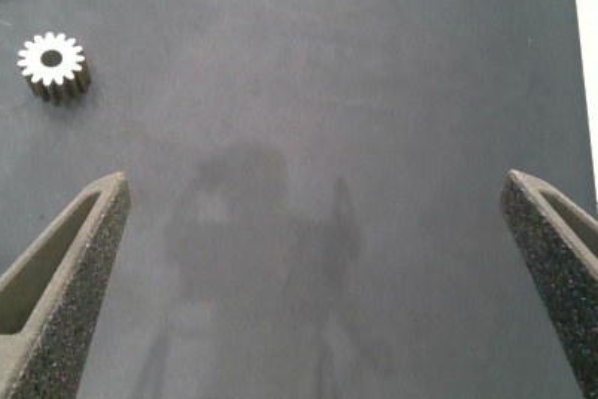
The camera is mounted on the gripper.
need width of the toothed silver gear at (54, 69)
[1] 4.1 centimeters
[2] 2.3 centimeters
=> 1
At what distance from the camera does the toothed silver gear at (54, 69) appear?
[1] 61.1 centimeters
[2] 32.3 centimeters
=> 2
